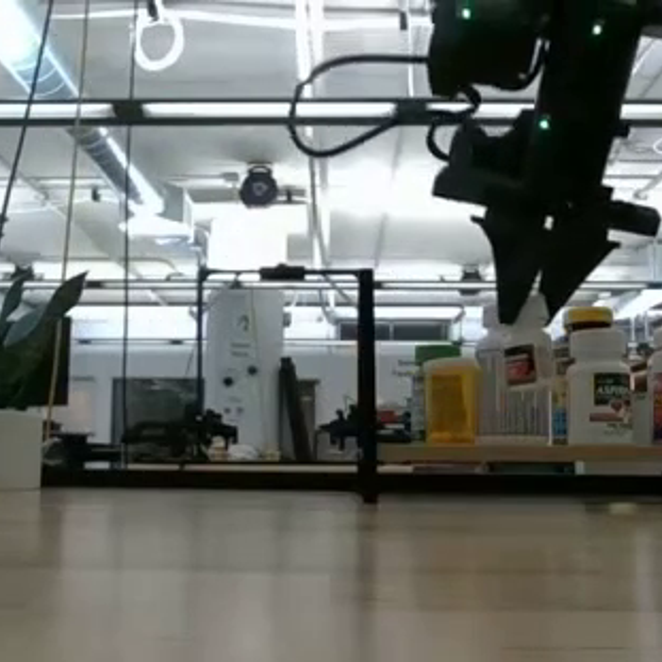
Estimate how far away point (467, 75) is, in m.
0.47
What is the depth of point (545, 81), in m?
0.46
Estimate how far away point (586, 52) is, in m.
0.44
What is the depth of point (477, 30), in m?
0.45
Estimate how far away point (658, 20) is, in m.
0.43
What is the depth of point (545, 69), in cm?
45.7
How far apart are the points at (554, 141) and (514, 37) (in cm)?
7.1
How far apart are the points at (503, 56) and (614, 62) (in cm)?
6.9
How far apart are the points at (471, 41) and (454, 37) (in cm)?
1.2
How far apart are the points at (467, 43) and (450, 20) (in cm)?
1.9
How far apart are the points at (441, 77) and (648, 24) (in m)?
0.13
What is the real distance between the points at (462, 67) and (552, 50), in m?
0.06
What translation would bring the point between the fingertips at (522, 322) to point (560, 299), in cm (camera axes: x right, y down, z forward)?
2.6, -1.6, -0.7
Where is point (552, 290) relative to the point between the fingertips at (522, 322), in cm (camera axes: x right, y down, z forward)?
2.2, -2.3, 0.0
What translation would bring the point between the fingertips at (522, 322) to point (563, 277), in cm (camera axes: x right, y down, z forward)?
2.8, -3.2, -0.7
